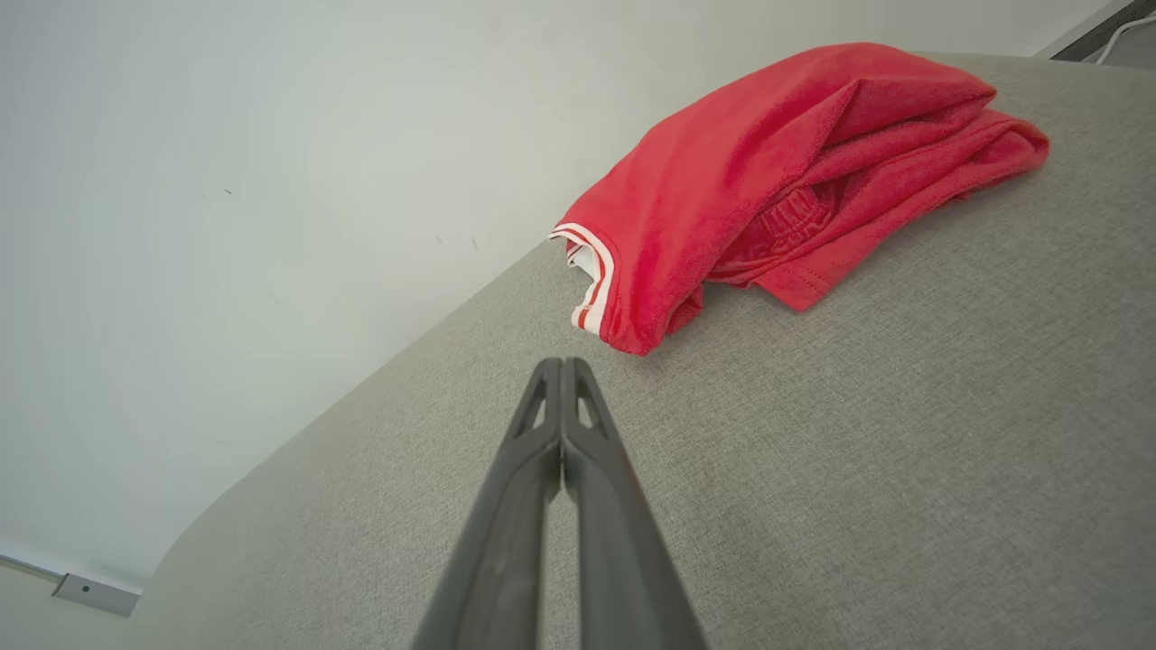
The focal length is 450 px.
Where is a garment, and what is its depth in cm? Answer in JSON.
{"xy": [776, 181], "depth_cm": 20.3}
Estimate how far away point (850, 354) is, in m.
0.184
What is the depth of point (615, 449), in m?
0.078
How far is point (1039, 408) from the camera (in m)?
0.140
